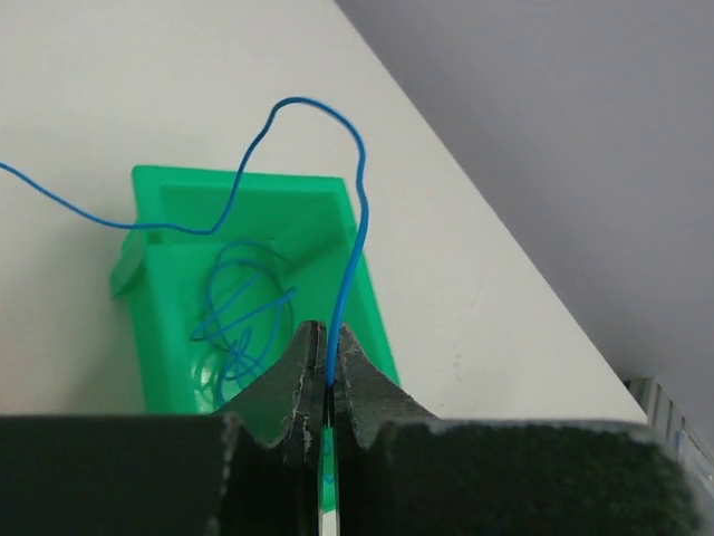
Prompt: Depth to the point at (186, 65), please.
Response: 33.6 cm.

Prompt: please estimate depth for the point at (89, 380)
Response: 23.4 cm.

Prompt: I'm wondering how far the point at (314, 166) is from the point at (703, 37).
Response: 32.4 cm.

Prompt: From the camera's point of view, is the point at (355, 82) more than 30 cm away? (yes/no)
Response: Yes.

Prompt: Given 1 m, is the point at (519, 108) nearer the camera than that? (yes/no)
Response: Yes.

